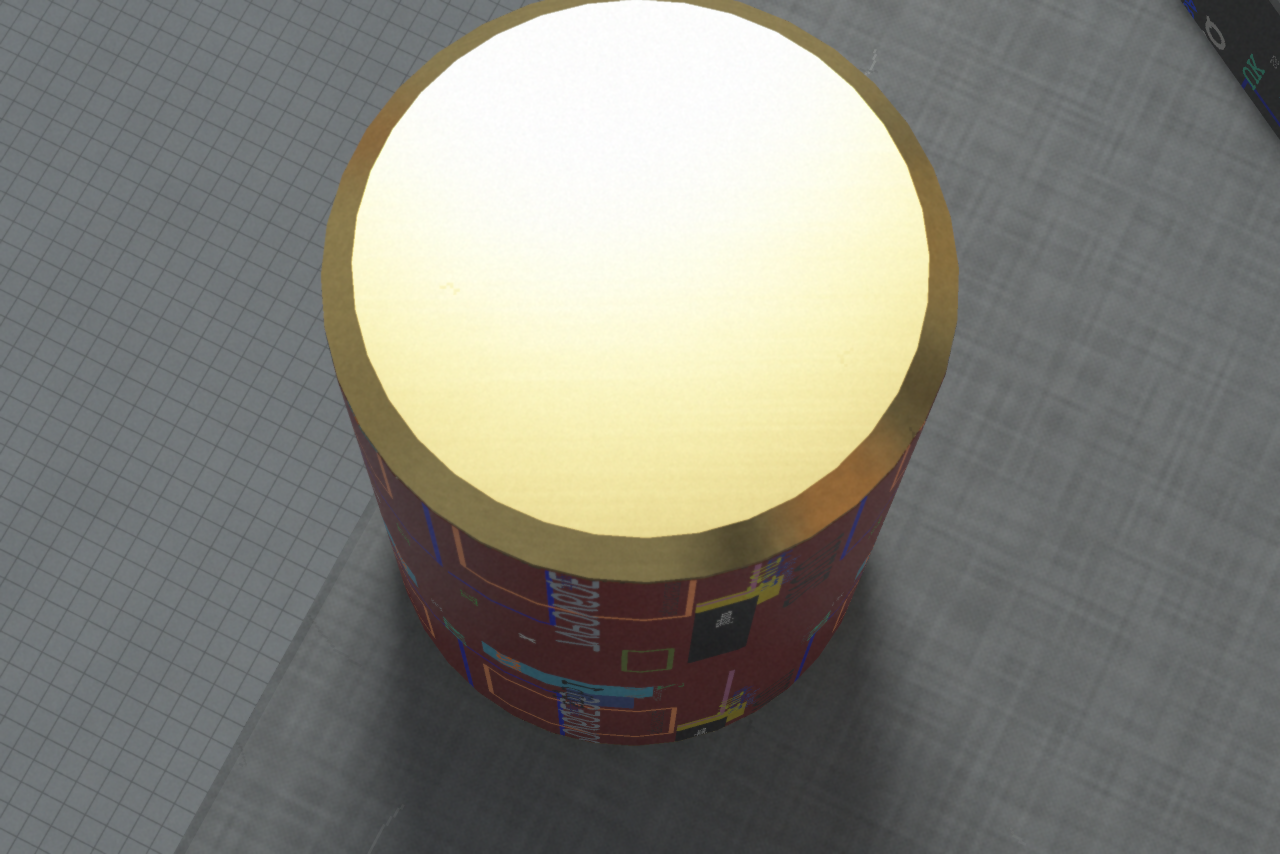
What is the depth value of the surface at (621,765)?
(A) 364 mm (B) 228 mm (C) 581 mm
(A)
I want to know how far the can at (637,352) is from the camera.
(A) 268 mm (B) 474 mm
(A)
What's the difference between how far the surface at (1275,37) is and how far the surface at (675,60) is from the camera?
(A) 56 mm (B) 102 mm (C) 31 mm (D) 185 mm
(B)
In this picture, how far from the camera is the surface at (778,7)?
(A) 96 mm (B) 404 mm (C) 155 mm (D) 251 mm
(B)
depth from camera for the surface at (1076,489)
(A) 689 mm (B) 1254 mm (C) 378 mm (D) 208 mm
(C)
